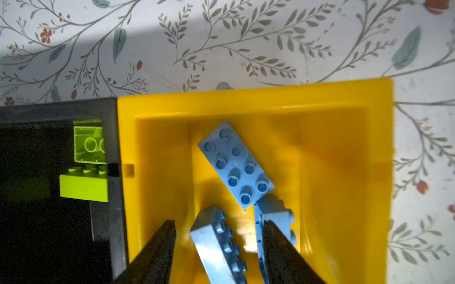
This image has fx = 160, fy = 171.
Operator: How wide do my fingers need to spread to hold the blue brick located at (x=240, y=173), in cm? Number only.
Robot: 3.1
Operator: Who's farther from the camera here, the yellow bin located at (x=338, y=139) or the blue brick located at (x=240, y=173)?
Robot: blue brick
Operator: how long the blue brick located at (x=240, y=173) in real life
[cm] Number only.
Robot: 6.2
